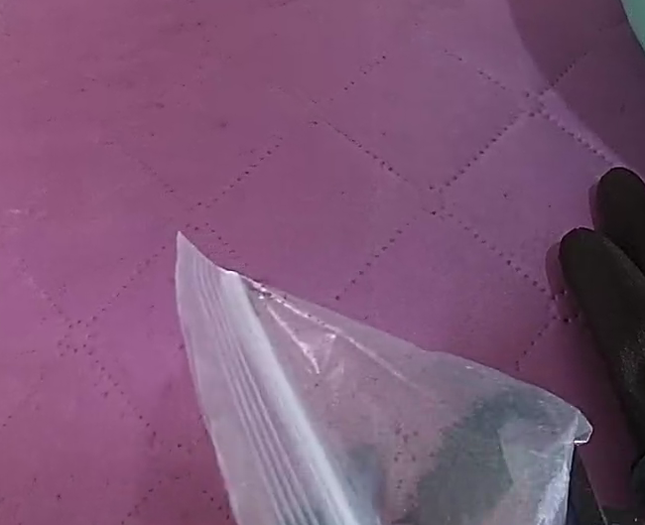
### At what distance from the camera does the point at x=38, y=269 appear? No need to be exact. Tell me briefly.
The camera is 216mm from the point at x=38, y=269.

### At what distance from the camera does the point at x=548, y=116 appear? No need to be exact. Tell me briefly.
The camera is 220mm from the point at x=548, y=116.

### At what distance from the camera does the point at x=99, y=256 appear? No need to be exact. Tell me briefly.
The camera is 215mm from the point at x=99, y=256.

